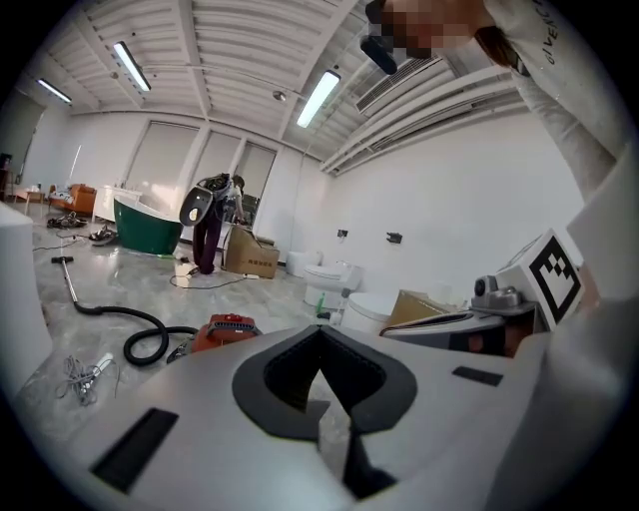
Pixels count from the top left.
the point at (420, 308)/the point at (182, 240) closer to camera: the point at (420, 308)
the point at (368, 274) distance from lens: 6.5 ft
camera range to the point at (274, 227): 10.8 ft
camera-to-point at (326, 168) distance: 10.8 ft
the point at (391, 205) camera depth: 6.1 ft
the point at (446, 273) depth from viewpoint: 3.7 ft
